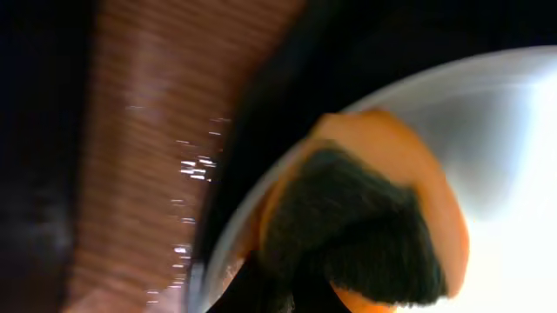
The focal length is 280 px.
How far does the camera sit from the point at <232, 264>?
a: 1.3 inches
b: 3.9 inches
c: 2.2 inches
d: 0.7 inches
b
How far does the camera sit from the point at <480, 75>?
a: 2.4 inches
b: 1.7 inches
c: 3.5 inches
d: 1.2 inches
c
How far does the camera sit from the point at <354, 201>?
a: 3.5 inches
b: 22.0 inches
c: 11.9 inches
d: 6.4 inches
a
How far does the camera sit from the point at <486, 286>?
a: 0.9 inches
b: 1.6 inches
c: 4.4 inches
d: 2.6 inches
c
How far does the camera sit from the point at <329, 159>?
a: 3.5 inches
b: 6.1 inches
a
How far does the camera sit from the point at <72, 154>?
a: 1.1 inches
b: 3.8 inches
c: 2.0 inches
b
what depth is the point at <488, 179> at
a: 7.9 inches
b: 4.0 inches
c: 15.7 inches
b
